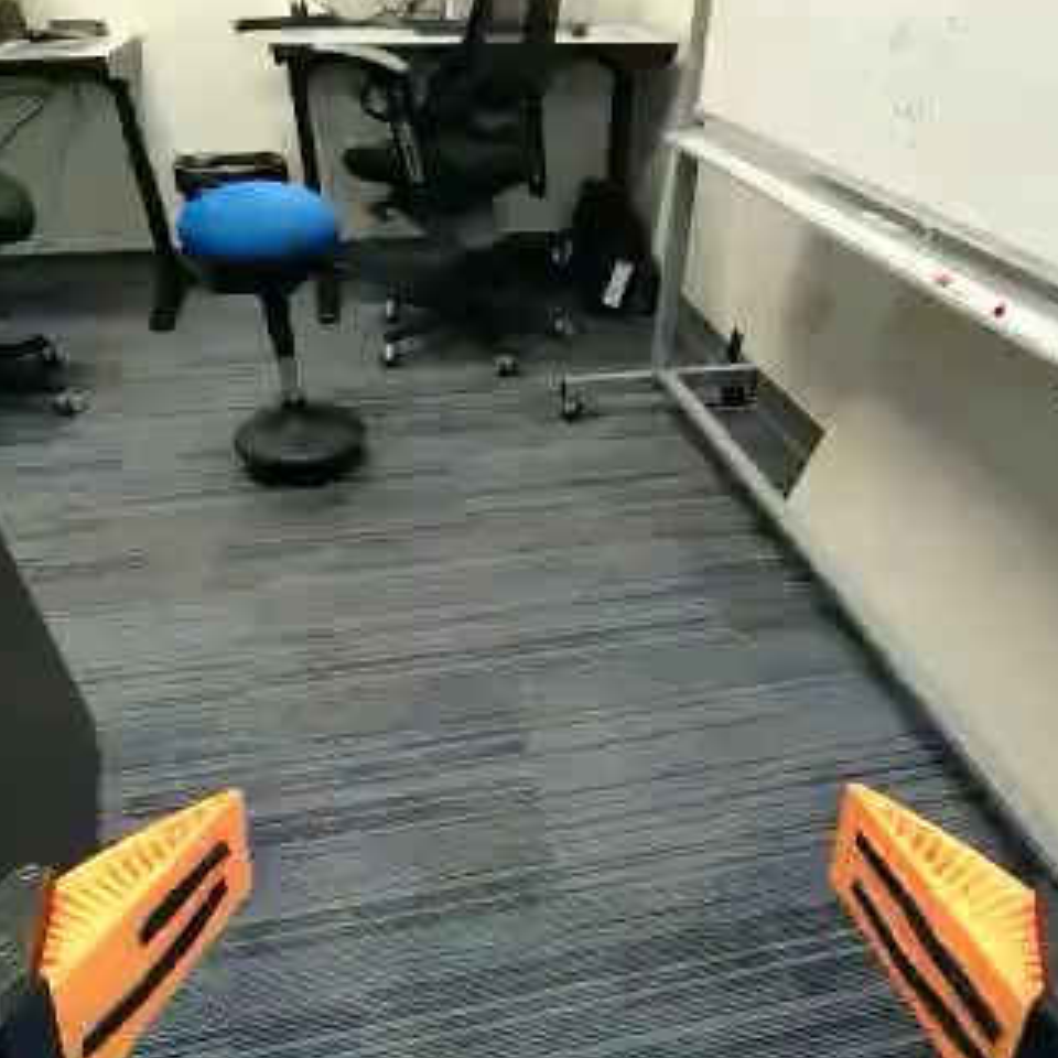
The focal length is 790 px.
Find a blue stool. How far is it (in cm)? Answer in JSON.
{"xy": [252, 236], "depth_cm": 152.4}
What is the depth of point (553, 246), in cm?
318.2
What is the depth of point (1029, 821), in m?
1.09
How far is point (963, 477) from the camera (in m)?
1.26
